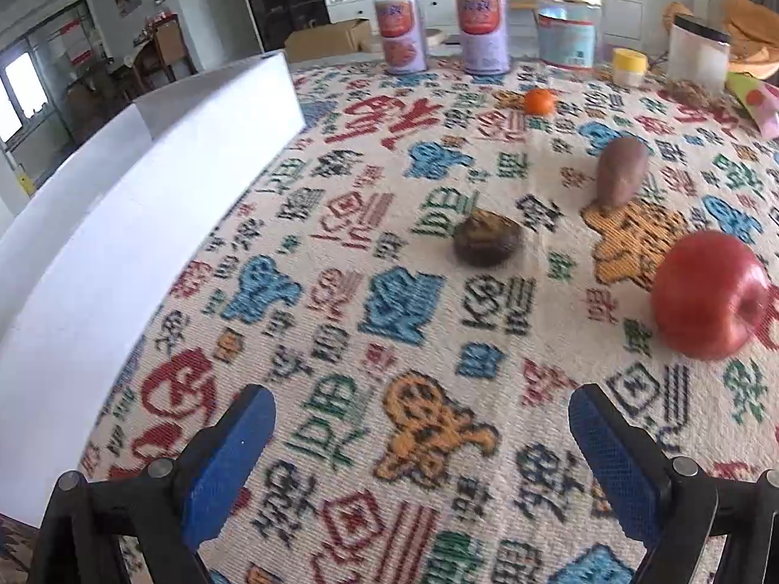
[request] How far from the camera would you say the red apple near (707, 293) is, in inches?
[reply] 5.1 in
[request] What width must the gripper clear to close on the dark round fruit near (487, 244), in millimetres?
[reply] 39 mm
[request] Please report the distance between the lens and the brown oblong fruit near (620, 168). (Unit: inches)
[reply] 8.8 in
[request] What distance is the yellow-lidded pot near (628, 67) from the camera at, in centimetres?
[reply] 35.9 cm
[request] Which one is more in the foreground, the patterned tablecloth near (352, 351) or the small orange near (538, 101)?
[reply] The patterned tablecloth
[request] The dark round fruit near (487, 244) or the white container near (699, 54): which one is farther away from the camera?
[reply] The white container
